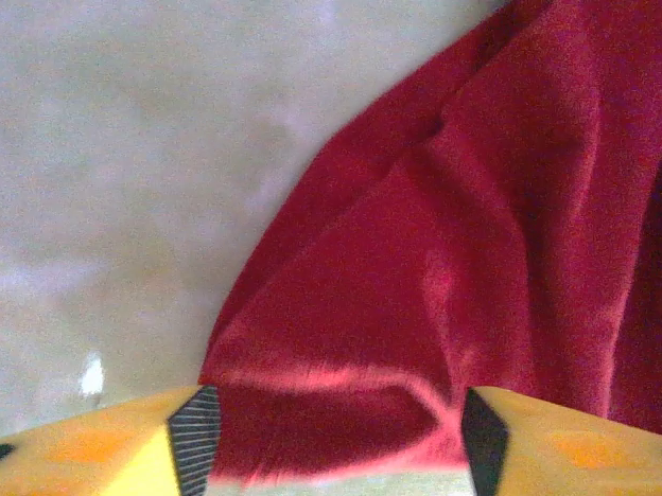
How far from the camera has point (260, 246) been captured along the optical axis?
0.314ft

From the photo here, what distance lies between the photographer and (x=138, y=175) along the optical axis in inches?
3.38

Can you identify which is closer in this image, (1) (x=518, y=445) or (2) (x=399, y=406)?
(1) (x=518, y=445)

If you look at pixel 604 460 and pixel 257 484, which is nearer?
pixel 604 460

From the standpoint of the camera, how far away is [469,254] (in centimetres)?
10.7

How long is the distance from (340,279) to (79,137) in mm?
62

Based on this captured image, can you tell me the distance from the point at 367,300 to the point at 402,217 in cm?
2.2

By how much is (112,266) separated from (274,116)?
0.047 metres

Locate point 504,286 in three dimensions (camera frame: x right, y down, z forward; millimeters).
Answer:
(46, 10, 109)

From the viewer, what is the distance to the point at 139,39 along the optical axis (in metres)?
0.079

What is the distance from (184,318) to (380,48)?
0.075 m

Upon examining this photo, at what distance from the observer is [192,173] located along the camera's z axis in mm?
88

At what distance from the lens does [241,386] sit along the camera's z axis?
0.333 ft

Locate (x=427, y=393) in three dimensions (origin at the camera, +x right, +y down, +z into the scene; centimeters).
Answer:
(2.6, 3.9, 11.2)

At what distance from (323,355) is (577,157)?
7.8 cm

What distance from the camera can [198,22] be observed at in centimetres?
8.1

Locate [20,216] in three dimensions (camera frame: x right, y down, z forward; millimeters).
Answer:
(-62, -6, 82)

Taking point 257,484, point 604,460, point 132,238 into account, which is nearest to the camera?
point 604,460

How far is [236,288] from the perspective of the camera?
9.7cm

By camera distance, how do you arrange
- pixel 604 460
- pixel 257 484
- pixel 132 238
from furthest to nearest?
pixel 257 484 > pixel 132 238 > pixel 604 460

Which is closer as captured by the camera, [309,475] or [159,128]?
[159,128]

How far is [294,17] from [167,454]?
0.086 metres

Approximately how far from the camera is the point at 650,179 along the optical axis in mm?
108
